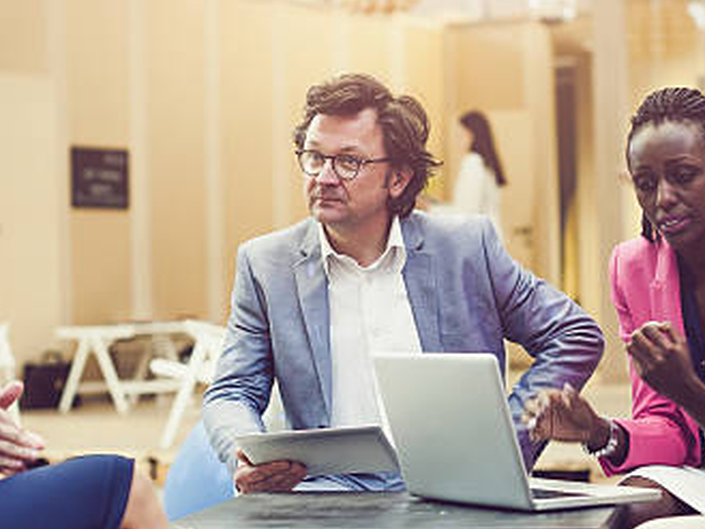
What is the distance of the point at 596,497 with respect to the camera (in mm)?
2498

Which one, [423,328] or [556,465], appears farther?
[556,465]

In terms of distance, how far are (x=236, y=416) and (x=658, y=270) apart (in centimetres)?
87

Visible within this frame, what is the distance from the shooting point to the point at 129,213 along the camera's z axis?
12812 mm

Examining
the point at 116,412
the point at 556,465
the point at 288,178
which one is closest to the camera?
the point at 556,465

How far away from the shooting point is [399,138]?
3333 mm

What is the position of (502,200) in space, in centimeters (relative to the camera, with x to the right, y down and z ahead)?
(143, -61, 1574)

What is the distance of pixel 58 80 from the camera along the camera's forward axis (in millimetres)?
12298

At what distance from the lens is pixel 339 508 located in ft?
8.41

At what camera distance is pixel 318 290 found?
3284 mm

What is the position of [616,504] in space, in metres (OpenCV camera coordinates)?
(0.40, 0.36, 2.48)

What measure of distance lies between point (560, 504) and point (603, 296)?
9.27 m

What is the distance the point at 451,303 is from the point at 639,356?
2.14 ft

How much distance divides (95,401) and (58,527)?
10.5m

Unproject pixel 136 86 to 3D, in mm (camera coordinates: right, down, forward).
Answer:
(-1700, -1395, 12958)

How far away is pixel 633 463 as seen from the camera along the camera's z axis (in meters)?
3.12

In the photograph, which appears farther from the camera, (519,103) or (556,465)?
(519,103)

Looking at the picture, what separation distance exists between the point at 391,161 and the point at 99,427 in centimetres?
731

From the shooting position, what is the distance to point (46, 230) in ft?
39.5

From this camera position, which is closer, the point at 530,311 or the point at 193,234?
the point at 530,311

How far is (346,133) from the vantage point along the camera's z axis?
130 inches

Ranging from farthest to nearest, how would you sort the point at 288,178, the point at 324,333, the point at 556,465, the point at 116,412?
the point at 288,178 → the point at 116,412 → the point at 556,465 → the point at 324,333

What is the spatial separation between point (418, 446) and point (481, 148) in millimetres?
9293
